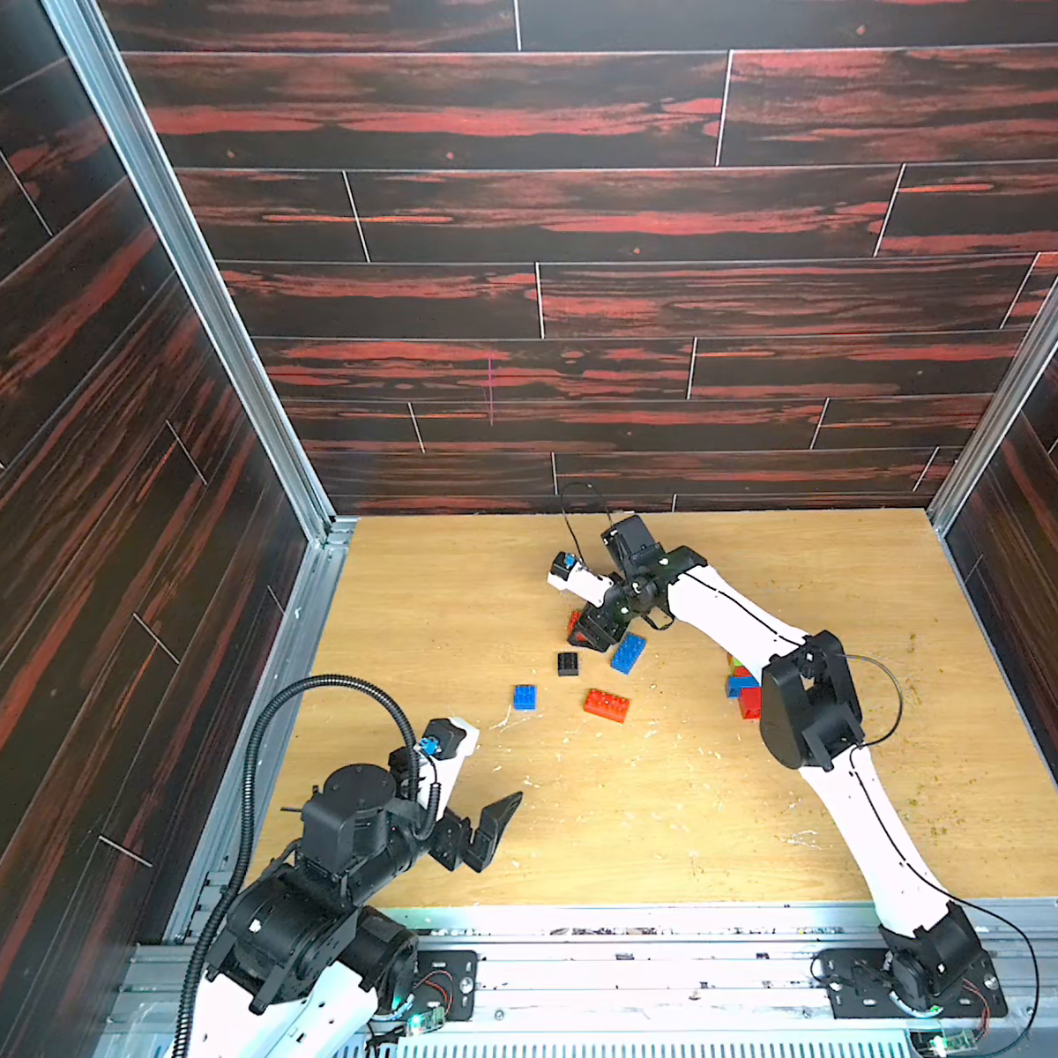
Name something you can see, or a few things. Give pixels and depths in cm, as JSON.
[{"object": "red long lego", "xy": [598, 704], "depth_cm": 96.8}, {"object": "blue long lego", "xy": [627, 656], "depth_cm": 102.2}, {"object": "aluminium front rail", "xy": [552, 980], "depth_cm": 76.6}]
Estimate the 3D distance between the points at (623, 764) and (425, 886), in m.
0.306
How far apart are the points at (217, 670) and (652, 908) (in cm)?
70.1
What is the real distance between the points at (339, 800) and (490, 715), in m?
0.461
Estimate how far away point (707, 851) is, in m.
0.857
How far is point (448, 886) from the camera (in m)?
0.834
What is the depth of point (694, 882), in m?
0.833
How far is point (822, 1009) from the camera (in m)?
0.738
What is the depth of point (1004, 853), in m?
0.853
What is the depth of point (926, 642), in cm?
105.7
